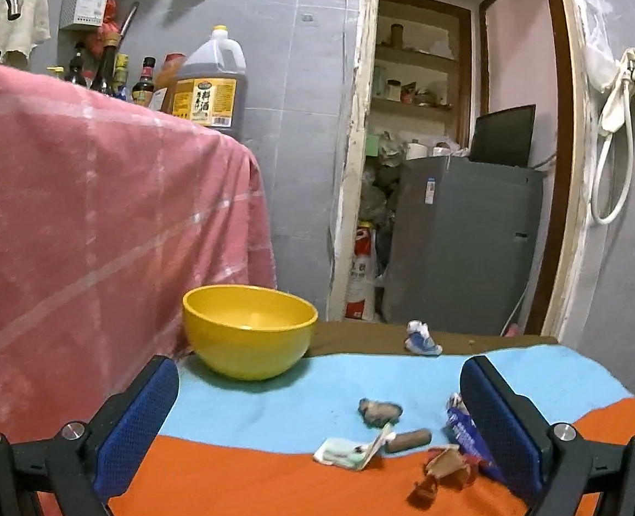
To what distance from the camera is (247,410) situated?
0.258 meters

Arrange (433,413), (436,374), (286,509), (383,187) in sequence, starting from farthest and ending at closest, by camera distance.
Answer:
(383,187), (436,374), (433,413), (286,509)

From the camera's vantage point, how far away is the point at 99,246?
0.185 metres

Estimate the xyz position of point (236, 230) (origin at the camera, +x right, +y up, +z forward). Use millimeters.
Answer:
(-127, 43, 516)

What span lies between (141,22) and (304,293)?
0.877 m

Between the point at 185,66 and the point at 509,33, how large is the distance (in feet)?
5.754

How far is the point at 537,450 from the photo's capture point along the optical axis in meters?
0.055

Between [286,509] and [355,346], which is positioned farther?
[355,346]

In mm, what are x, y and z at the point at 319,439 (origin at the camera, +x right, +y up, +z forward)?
(2, -141, 235)

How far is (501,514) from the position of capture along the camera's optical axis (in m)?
0.141

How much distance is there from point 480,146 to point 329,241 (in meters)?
1.165

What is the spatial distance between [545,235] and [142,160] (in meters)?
1.348

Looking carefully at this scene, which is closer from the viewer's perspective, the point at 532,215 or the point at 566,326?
the point at 566,326

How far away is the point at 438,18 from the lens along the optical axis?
5.754 ft

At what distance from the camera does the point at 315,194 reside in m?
0.771

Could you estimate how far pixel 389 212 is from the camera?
5.601 ft

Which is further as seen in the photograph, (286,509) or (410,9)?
(410,9)

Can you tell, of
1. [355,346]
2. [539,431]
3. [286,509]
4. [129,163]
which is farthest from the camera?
[355,346]

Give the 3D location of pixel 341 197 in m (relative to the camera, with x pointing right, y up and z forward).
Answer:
(0.055, 0.141, 0.777)

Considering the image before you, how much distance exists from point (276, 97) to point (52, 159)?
0.676m

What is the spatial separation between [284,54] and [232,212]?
45.7 cm

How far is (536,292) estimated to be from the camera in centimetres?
95.6

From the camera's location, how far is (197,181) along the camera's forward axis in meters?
0.364
